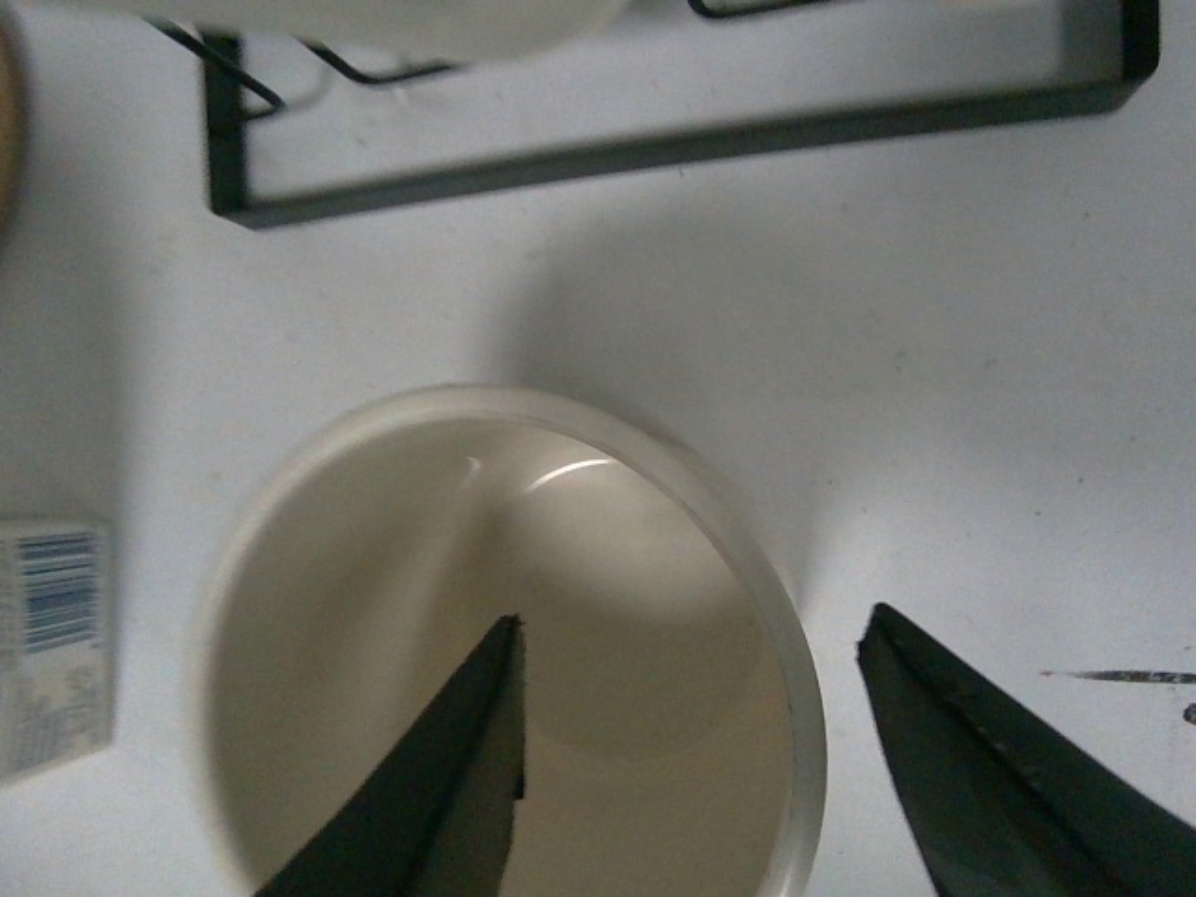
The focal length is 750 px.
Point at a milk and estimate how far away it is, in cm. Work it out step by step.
Pixel: (55, 645)
Endpoints: (56, 520), (56, 763)
Apparent size = 763 - 520 = 243 px
Actual size ~ 7.0 cm
Depth = focal length * actual size / apparent size = 750 * 7.0 / 243 = 21.6 cm
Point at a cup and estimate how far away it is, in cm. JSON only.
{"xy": [376, 563], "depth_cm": 15.2}
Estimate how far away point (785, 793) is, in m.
0.097
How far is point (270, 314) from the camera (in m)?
0.216
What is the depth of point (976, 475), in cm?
16.8
